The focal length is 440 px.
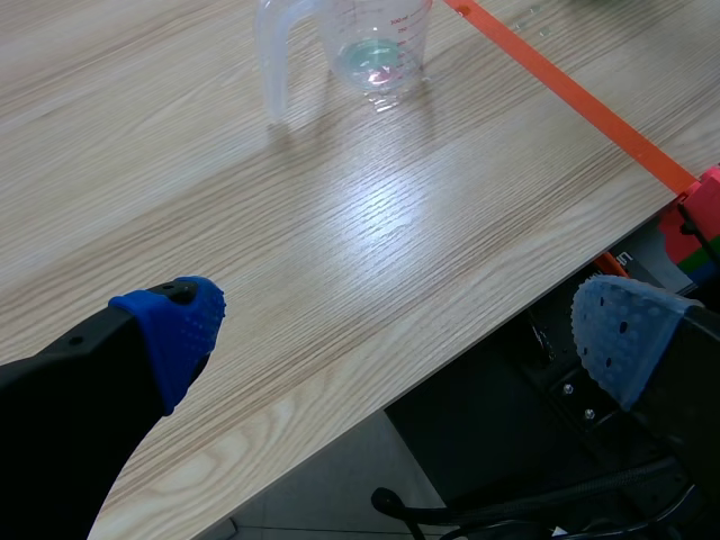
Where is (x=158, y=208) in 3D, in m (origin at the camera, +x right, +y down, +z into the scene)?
(-0.144, -0.049, 0.309)

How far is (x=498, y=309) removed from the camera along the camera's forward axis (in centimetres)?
26.6

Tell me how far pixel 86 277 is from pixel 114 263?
20mm

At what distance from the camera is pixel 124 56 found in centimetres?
37.5

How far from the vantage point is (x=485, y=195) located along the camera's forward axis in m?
0.30

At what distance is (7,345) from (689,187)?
0.45m

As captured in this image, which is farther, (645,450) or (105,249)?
(645,450)

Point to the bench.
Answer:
(339, 225)

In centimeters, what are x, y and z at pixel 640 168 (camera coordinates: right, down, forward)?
(18.9, -7.5, 29.9)

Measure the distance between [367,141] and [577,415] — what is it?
33.7 centimetres

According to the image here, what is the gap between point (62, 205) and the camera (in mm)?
315

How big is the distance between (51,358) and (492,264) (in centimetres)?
24.9

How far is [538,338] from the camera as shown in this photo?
1.493 feet

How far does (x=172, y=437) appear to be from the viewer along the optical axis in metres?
0.25

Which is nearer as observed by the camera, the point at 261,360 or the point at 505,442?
the point at 261,360

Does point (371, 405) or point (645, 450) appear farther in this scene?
point (645, 450)

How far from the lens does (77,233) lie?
0.30 metres

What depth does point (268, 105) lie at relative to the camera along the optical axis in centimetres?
32.3
